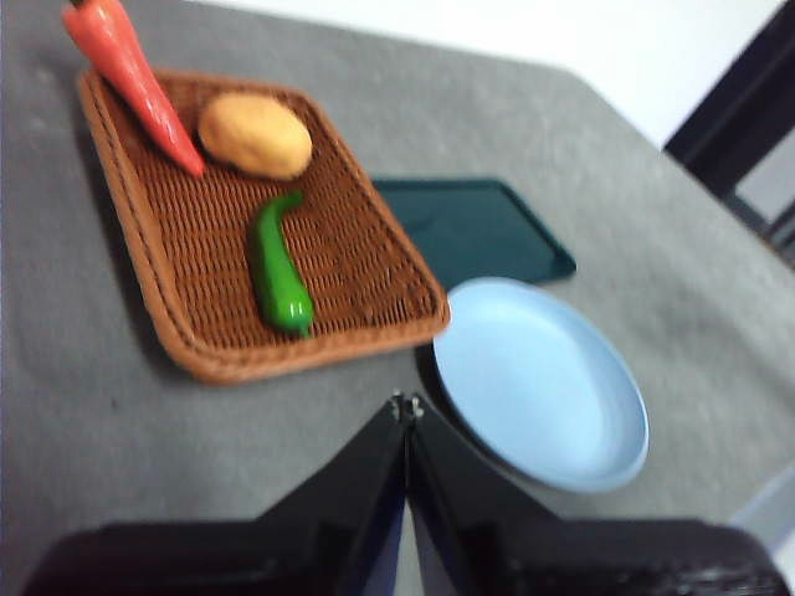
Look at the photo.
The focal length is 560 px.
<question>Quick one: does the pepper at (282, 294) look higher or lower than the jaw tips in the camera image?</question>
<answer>Higher</answer>
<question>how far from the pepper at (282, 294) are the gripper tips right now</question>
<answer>About 10.1 inches</answer>
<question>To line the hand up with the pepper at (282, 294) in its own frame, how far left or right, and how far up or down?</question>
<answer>Left: 3.3 inches, down: 2.2 inches</answer>
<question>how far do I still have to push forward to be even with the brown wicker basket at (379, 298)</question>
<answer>About 11.3 inches</answer>
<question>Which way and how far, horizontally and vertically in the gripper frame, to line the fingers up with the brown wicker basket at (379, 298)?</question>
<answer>Left: 0.8 inches, down: 3.1 inches</answer>
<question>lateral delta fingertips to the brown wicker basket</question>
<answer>Left: 0.8 inches</answer>
